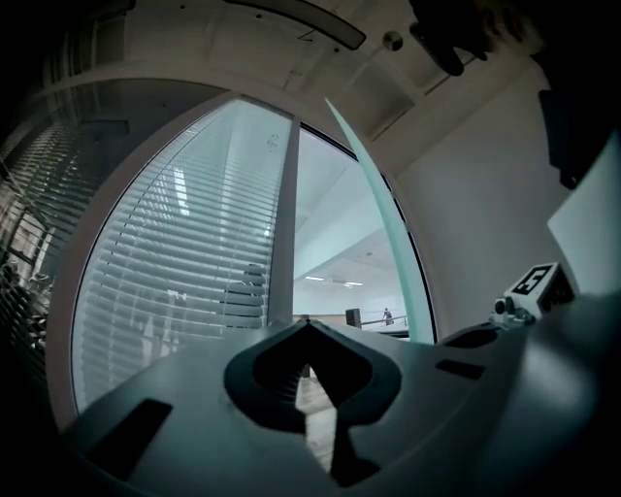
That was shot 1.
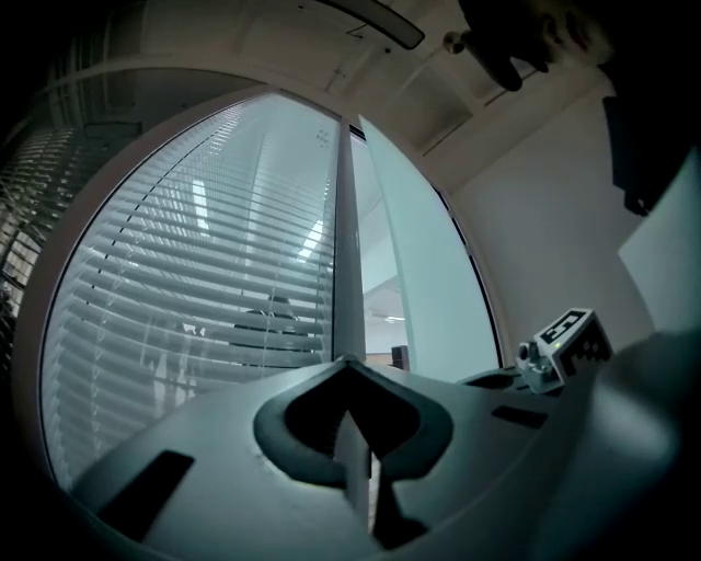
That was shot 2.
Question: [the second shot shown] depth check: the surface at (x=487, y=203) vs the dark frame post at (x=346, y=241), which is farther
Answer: the surface at (x=487, y=203)

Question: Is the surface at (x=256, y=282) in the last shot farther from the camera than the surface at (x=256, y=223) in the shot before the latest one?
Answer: no

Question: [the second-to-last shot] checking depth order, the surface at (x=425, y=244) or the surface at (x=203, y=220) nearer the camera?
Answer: the surface at (x=203, y=220)

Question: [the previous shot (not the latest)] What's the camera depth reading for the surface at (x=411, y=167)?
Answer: ~1246 mm

